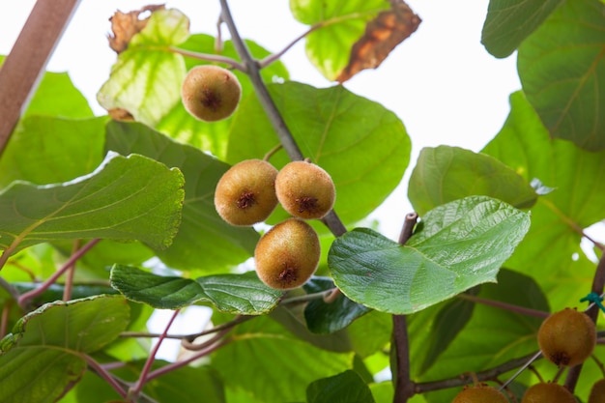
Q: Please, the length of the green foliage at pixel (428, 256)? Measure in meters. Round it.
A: 0.14m.
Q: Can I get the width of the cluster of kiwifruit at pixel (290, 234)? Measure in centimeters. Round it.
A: My estimate is 9cm.
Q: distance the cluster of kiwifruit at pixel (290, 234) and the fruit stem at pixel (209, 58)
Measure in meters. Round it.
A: I'd say 0.22m.
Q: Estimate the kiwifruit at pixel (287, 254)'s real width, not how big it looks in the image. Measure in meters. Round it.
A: I'd estimate 0.05m.
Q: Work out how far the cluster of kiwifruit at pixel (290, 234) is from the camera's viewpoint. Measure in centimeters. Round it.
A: Close to 76cm.
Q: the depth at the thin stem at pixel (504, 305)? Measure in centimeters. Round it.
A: It's about 91cm away.
